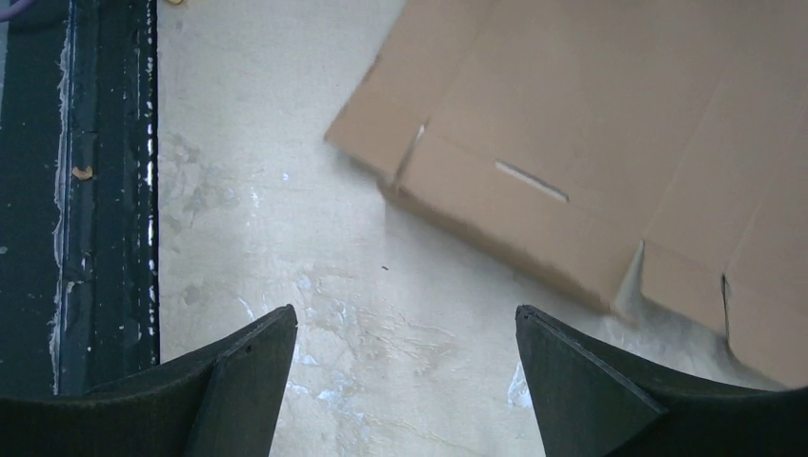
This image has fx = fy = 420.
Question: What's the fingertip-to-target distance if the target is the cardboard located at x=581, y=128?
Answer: about 241 millimetres

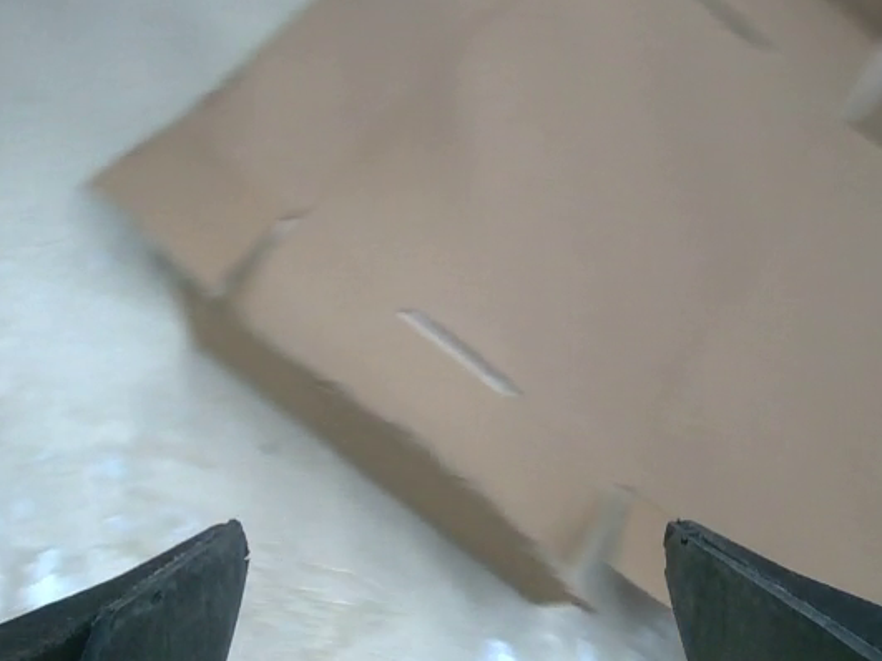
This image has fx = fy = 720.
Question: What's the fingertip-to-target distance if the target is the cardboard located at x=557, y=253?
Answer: about 211 millimetres

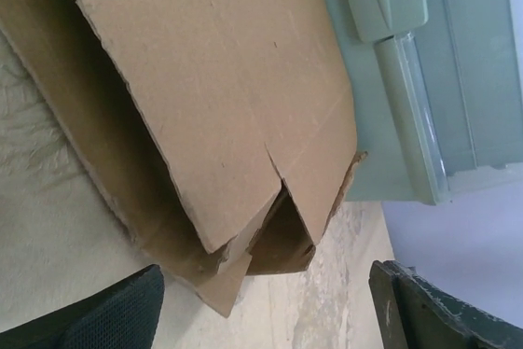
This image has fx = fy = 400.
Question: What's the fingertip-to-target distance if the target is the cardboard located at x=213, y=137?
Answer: about 63 millimetres

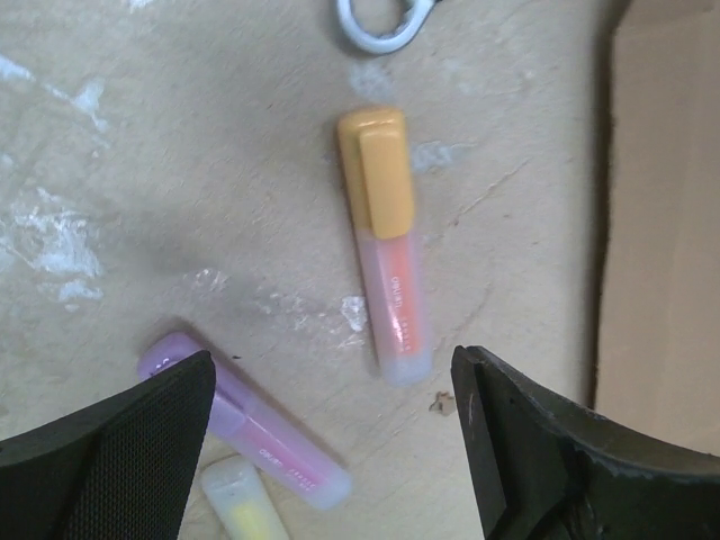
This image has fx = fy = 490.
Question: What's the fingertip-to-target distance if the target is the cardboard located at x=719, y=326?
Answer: about 252 millimetres

